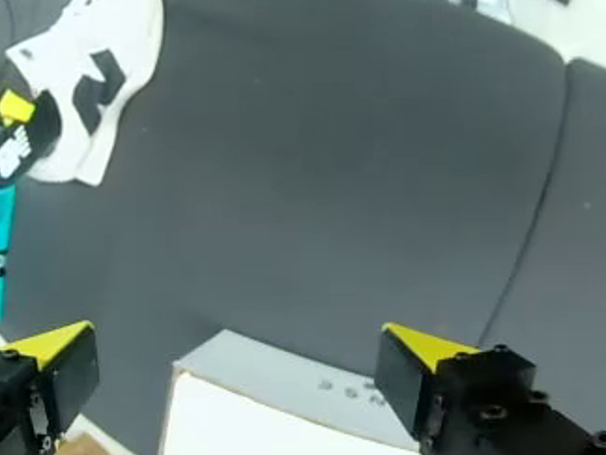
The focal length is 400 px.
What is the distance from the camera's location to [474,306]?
0.360m

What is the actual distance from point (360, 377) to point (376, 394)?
0.031 meters

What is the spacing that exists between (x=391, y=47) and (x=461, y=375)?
0.352m

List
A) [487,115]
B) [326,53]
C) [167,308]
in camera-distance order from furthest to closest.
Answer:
[167,308] → [326,53] → [487,115]

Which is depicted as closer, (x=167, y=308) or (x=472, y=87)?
(x=472, y=87)

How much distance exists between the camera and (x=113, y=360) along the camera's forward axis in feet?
1.617

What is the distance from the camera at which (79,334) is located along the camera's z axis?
90 mm

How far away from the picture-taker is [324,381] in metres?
0.372

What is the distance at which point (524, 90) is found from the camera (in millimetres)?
326

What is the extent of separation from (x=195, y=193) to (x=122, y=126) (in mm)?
141

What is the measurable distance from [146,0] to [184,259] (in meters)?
0.317

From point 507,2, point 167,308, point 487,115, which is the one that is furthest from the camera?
point 507,2

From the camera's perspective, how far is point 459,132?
1.146 feet

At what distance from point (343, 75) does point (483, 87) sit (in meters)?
0.142

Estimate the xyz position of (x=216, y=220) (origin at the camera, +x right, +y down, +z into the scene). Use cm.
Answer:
(-9.5, -0.8, 42.6)

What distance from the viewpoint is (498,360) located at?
0.267ft

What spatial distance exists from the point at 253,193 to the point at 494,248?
0.252 metres

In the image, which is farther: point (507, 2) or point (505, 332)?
point (507, 2)

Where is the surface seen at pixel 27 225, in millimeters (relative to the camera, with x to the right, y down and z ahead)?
(-440, 8, 525)

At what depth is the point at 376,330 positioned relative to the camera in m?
0.389

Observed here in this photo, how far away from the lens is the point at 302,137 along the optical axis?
391 millimetres

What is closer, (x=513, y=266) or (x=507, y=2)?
(x=513, y=266)

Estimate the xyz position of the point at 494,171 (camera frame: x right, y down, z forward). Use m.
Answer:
(0.185, -0.048, 0.344)
